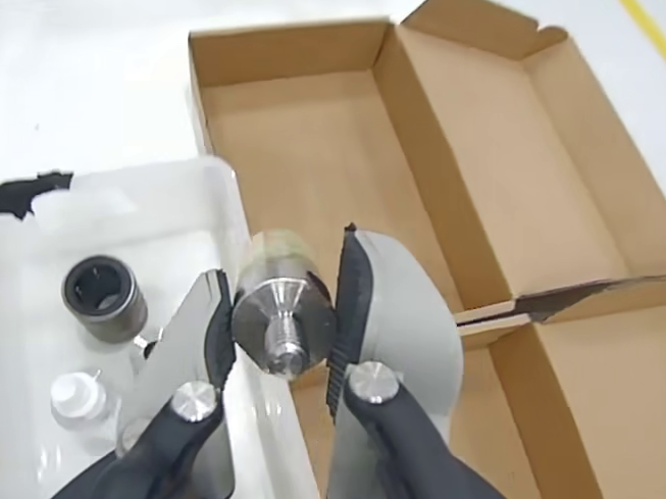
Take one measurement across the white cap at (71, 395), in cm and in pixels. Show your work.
Physical size ≈ 3.2 cm
Opposite edges: (50, 395), (106, 395)
Size in pixels = 106 − 50 = 56 px
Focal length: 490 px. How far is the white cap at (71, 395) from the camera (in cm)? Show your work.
Distance from the camera = focal length × physical size ÷ size in pixels = 490 × 3.2 ÷ 56 = 28.0 cm
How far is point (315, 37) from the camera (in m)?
0.494
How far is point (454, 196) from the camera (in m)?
0.448
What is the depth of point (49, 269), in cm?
42.1
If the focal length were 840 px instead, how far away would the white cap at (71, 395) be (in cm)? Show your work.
Distance from the camera = focal length × physical size ÷ size in pixels = 840 × 3.2 ÷ 56 = 48.0 cm
